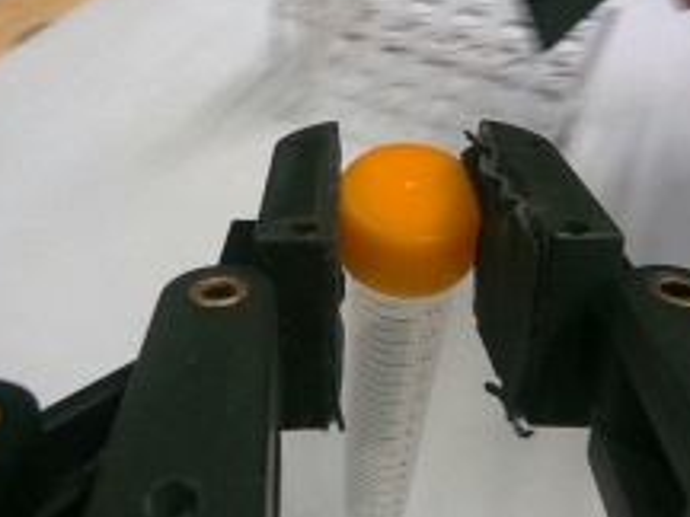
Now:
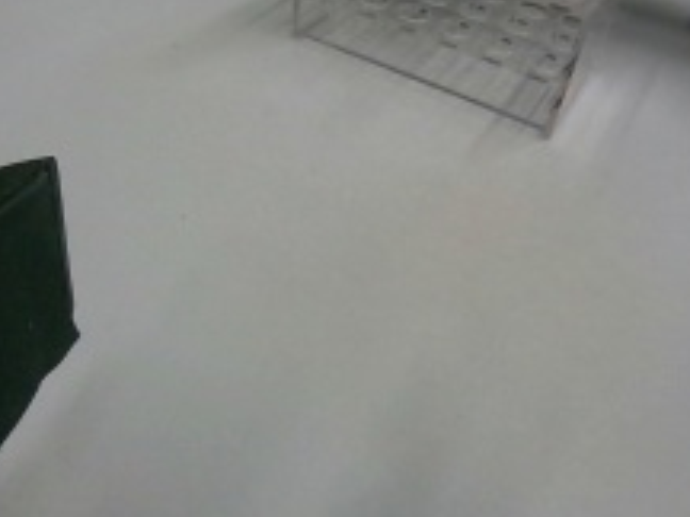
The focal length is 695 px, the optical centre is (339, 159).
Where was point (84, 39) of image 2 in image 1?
[70, 149]
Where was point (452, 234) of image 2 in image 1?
[454, 338]
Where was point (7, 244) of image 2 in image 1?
on the gripper
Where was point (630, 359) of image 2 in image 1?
hidden
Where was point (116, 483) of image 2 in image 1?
out of view
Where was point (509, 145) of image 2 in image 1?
hidden
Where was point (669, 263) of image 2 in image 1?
hidden
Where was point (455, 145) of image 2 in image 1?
hidden
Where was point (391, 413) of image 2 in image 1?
out of view
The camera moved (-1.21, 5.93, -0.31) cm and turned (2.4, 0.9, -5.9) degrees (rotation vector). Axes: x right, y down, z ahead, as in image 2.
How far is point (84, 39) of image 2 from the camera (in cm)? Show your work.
Match in image 1: (70, 149)
Lens distortion: small
With the camera's turn undone = (70, 149) rotated by (-2.4, -0.9, 5.9) degrees = (59, 150)
Disparity in y = 150 - 39 = 111 px
Pixels from centre = 150 - 159 = -9 px
Depth = (focal length * move down - pixels from centre * move ahead) / disparity = (695 * 5.93 - (-9) * (-0.31)) / 111 = (4121.35 - 2.79) / 111 = 4118.56 / 111 = 37.1 cm
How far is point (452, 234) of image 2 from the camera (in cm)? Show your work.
Match in image 1: (454, 338)
Lens distortion: small
With the camera's turn undone = (454, 338) rotated by (-2.4, -0.9, 5.9) degrees = (423, 379)
Disparity in y = 379 - 234 = 145 px
Pixels from centre = 379 - 159 = 220 px
Depth = (focal length * move down - pixels from centre * move ahead) / disparity = (695 * 5.93 - 220 * (-0.31)) / 145 = (4121.35 - (-68.2)) / 145 = 4189.55 / 145 = 28.9 cm
